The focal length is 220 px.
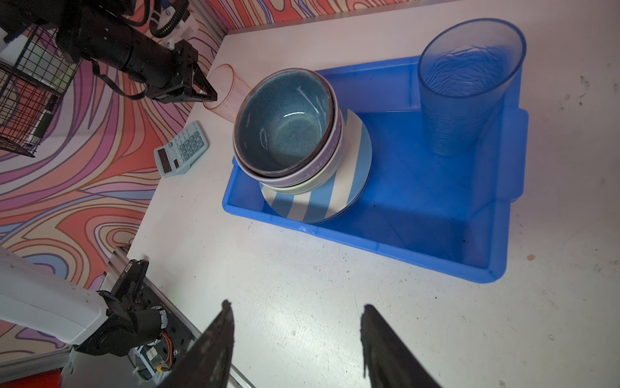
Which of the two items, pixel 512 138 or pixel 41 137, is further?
pixel 41 137

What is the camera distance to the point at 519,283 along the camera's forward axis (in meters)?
0.251

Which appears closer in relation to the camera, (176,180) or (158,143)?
(176,180)

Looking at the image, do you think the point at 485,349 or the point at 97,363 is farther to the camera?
the point at 97,363

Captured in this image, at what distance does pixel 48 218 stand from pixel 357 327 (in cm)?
73.4

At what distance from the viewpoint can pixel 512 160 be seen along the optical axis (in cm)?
20.6

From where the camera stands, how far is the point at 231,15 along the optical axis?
680 millimetres

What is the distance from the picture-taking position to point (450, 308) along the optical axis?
27.3 cm

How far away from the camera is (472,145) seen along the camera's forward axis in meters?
0.300

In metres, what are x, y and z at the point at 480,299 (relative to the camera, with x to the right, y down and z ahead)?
(0.223, 0.121, 0.263)

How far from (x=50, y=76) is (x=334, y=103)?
496 millimetres

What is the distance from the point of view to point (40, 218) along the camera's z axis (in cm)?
51.3

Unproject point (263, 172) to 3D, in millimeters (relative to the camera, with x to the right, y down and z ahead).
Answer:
(-42, -24, 271)

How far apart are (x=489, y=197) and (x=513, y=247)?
0.098 metres

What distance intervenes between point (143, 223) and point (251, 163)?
51.6 centimetres

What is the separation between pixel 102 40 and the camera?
26.2 centimetres

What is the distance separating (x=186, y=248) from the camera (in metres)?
0.515

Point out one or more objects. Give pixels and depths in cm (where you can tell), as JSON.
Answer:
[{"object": "grey-blue cup", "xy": [466, 94]}, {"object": "dark blue bowl", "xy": [285, 123], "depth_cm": 34.6}, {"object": "blue-and-white striped plate", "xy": [335, 198], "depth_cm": 33.5}, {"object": "pale teal calculator", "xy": [182, 149], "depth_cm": 59.5}, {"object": "pale green bowl", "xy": [315, 184], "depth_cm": 29.8}, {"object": "blue plastic bin", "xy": [369, 242], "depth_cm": 24.5}]
